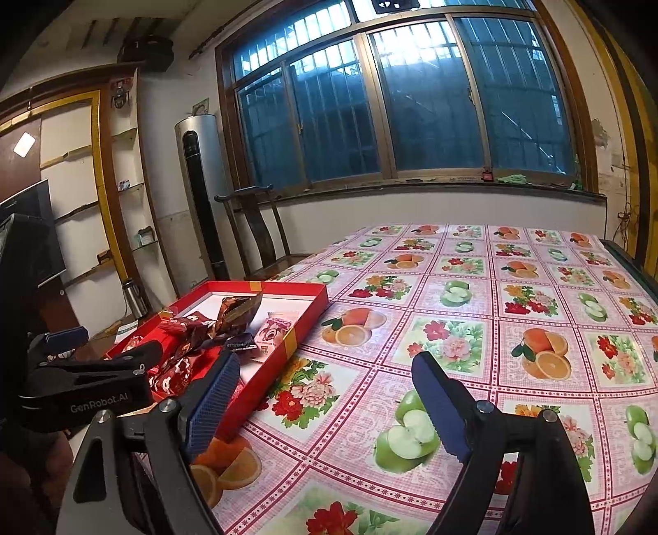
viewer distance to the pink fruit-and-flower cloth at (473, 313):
293 millimeters
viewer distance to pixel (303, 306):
378 millimeters
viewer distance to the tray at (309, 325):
323 millimeters
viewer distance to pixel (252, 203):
1481 millimeters
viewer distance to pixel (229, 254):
1946 millimeters
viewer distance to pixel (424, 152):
1299 millimeters
